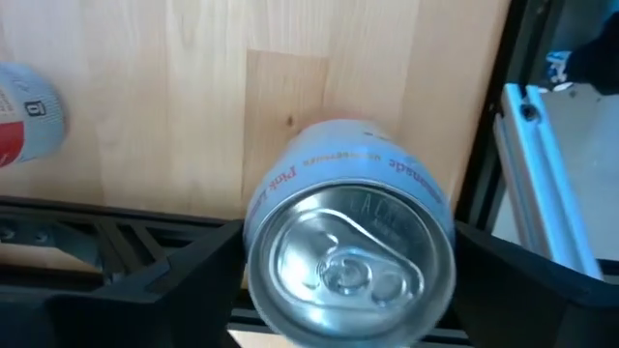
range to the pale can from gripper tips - 2.6 centimeters.
